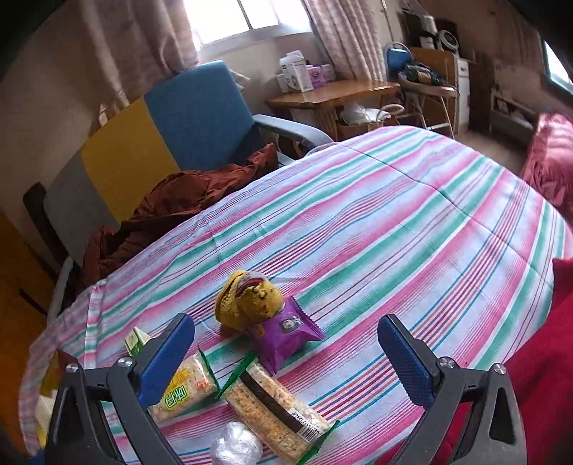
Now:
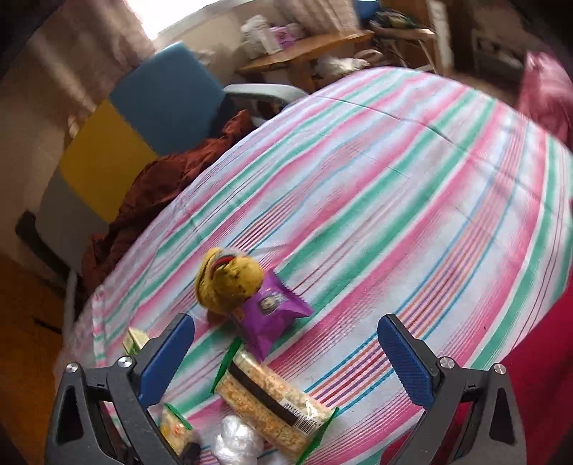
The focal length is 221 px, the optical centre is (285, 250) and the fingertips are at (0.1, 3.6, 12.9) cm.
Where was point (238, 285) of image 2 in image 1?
[263, 306]
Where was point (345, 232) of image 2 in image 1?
[357, 275]
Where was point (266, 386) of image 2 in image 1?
[276, 396]
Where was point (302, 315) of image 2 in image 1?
[315, 339]
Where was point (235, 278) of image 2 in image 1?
[262, 298]
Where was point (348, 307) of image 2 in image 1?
[354, 337]
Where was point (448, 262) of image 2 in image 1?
[440, 307]
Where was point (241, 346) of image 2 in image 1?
[256, 359]
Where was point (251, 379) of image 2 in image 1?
[263, 388]
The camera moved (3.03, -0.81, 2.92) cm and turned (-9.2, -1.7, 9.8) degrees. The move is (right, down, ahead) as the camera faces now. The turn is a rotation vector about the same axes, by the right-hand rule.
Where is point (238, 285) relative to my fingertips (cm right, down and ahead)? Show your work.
In image 1: (263, 306)
Lens distortion: small
Without the rotation = (263, 306) rotated by (9.2, 1.7, -9.8) degrees = (277, 272)
Disparity in x = 277 - 238 = 39 px
Pixels from centre = 277 - 285 = -8 px
Depth = (focal length * move right - pixels from centre * move ahead) / disparity = (221 * 3.03 - (-8) * 2.92) / 39 = (669.63 - (-23.36)) / 39 = 692.99 / 39 = 17.8 cm
Right of the camera = (x - centre x) * depth / focal length = (238 - 285) * 17.8 / 221 = -3.8 cm
Down from the camera = (y - centre y) * depth / focal length = (285 - 250) * 17.8 / 221 = 2.8 cm
From the fingertips = (right, down, depth) - fingertips = (-3.8, 2.8, 17.8) - (0.1, 3.6, 12.9) = (-3.9, -0.8, 4.9) cm
Would closing now pinch that exact spot? no
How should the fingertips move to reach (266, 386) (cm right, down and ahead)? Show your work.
In image 1: (276, 396)
Lens distortion: too large to triangulate
Depth by eye: about 14.3 cm
Right of the camera: about -1.4 cm
Down from the camera: about 10.2 cm
From the fingertips = (right, down, depth) - fingertips = (-1.4, 10.2, 14.3) - (0.1, 3.6, 12.9) = (-1.5, 6.6, 1.4) cm
Would closing now pinch that exact spot? no
